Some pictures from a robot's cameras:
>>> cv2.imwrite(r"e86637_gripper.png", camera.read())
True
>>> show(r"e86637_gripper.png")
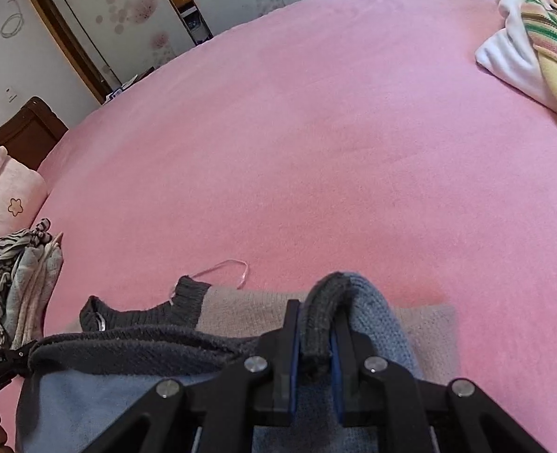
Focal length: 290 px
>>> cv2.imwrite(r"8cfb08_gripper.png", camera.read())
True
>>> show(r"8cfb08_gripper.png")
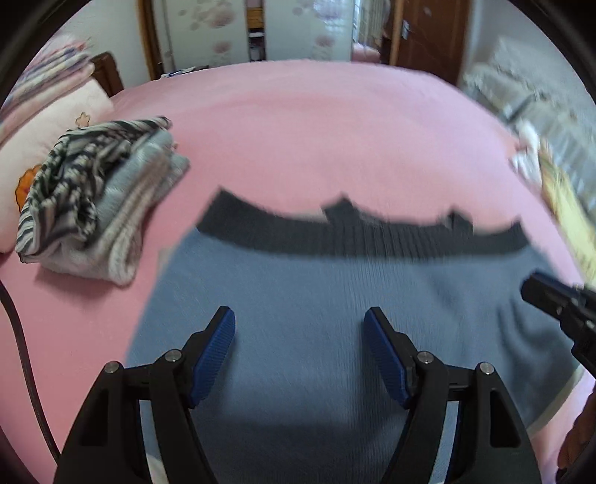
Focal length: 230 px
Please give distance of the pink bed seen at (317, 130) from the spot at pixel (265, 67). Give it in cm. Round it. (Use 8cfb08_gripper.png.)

roughly 81 centimeters

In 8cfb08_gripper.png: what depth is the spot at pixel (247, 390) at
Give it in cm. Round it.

roughly 12 centimeters

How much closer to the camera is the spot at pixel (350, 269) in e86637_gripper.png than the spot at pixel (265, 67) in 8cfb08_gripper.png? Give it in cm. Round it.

62 centimeters

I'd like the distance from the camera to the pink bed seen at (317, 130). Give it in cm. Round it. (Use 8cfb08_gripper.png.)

roughly 34 centimeters

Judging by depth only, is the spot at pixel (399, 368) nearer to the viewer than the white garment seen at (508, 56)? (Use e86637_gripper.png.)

yep

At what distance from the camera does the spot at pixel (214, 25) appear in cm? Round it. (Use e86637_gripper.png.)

roughly 153 centimeters

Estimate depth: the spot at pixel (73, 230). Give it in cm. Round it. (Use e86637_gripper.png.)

roughly 44 centimeters

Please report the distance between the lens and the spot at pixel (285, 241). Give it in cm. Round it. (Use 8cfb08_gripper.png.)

roughly 18 centimeters

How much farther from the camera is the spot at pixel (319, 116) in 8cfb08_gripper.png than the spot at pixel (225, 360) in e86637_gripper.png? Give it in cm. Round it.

23 centimeters

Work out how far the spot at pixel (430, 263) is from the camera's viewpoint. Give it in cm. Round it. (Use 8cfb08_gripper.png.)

roughly 17 centimeters

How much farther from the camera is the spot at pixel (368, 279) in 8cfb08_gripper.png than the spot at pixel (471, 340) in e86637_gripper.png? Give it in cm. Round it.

5 centimeters

